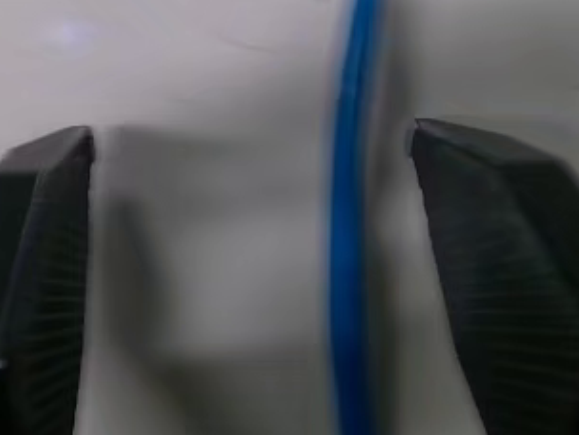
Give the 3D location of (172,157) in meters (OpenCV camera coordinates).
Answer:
(-0.017, -0.009, 0.110)

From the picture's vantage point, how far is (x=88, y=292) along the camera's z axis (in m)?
0.106

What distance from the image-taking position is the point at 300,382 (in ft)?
0.341

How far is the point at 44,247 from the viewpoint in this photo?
2.71 inches

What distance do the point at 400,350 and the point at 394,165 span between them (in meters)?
0.026

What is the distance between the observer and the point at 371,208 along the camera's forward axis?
112 mm

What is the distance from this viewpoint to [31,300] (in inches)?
2.54

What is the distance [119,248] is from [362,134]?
0.039 meters

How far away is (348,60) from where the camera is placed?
11.5cm

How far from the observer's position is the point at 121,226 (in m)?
0.109

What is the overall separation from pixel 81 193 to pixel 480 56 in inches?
2.46

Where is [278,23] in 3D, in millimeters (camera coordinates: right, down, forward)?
(-2, -30, 116)

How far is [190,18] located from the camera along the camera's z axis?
0.382 ft

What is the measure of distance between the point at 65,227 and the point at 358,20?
59mm

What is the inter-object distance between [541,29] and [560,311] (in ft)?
0.202

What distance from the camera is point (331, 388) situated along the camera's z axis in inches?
4.08

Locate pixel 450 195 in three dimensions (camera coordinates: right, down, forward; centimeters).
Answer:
(1.9, -0.3, 9.4)
